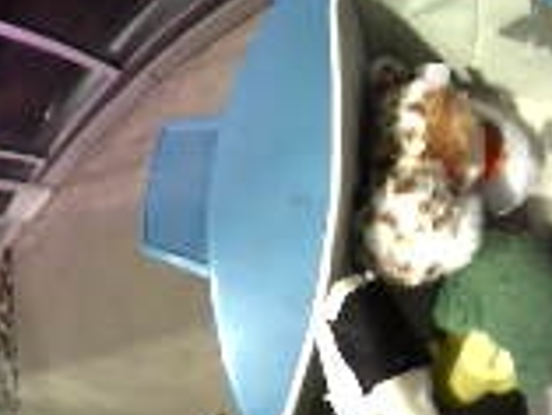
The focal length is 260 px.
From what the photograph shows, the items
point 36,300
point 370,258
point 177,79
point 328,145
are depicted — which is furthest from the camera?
point 36,300

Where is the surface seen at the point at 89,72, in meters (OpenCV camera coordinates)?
(-1.095, -0.941, 1.369)

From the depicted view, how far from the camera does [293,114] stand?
13.08 inches

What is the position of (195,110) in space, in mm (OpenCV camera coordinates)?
(-410, -543, 1409)

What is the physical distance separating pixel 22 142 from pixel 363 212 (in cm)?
248.3

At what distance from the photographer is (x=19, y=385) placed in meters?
2.095

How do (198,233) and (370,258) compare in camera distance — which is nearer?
(370,258)

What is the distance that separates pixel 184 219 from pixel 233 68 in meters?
0.966

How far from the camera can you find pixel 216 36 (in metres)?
1.410

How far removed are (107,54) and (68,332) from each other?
2202 millimetres

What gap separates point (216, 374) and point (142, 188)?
1.146m

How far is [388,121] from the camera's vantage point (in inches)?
6.83

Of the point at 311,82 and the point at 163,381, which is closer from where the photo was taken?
the point at 311,82

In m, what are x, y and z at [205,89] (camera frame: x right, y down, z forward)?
(-0.345, -0.656, 1.402)

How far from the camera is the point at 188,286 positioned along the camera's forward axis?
1248mm

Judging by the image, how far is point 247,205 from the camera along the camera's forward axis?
0.348 metres

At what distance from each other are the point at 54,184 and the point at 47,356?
185.2cm

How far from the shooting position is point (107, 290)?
1.499 m

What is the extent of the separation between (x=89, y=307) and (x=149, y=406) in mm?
883

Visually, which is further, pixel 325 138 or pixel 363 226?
pixel 325 138

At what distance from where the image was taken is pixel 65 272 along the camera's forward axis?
5.755 feet

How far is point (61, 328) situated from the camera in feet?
5.582

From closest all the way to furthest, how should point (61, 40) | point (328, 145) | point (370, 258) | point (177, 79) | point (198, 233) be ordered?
point (370, 258)
point (328, 145)
point (198, 233)
point (61, 40)
point (177, 79)
